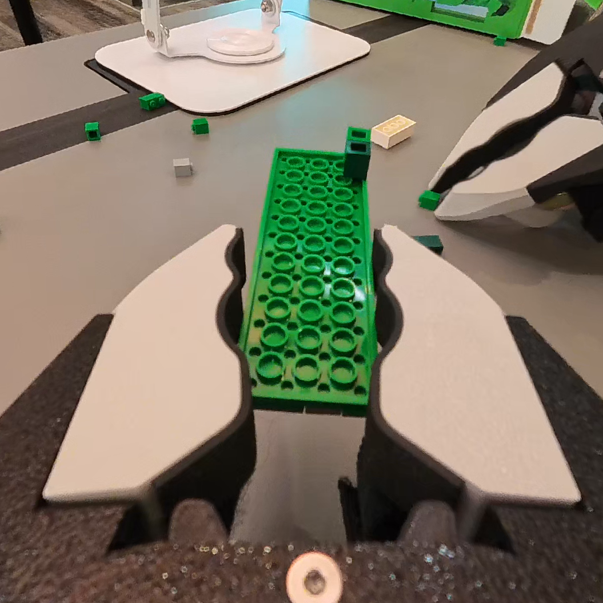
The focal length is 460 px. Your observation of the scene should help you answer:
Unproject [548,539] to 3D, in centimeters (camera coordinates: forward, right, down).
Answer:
(6.0, 3.1, 2.9)

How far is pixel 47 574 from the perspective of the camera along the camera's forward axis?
0.057 metres

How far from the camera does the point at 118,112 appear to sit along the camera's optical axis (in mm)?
334

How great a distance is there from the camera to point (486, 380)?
8.0 centimetres

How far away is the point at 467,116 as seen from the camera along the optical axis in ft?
1.167

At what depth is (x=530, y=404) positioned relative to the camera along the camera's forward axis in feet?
0.249

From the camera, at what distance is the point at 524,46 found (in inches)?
18.44

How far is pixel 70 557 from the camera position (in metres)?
0.058

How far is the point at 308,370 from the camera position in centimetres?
10.6

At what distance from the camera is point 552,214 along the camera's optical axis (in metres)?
0.260
